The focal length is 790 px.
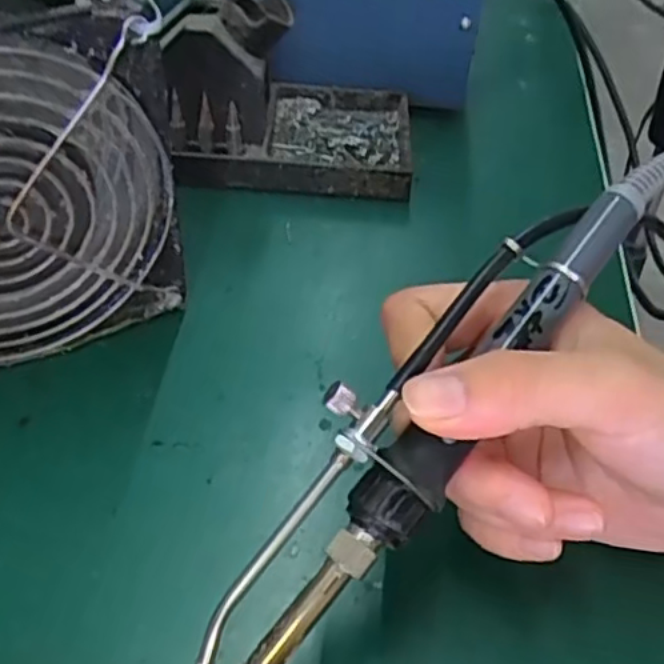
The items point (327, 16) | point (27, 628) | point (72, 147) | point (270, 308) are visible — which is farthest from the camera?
point (327, 16)

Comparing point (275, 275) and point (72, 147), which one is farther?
point (275, 275)

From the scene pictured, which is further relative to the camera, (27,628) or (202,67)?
(202,67)

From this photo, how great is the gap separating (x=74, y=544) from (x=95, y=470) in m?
0.03

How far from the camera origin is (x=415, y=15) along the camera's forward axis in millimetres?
391

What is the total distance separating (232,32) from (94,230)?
129mm

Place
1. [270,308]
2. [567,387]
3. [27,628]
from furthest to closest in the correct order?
[270,308] > [27,628] > [567,387]

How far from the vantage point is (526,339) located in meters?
0.21

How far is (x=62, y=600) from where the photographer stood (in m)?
0.22

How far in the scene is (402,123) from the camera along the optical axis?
15.69 inches

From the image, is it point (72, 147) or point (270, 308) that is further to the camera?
point (270, 308)

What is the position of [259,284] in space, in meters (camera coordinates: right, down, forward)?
(-0.030, -0.019, 0.325)

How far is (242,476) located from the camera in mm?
260

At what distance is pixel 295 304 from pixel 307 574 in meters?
0.12

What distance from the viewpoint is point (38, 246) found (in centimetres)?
25.8

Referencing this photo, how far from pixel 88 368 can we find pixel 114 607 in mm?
95

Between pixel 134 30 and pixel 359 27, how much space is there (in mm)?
196

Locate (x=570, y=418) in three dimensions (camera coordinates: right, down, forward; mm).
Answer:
(60, 22, 197)

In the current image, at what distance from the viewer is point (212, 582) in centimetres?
23.1

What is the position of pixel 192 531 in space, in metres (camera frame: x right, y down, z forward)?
(-0.044, 0.062, 0.243)

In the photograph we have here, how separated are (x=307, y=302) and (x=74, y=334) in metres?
0.09

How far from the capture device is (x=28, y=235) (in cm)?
25.5

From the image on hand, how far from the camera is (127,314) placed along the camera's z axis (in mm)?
303
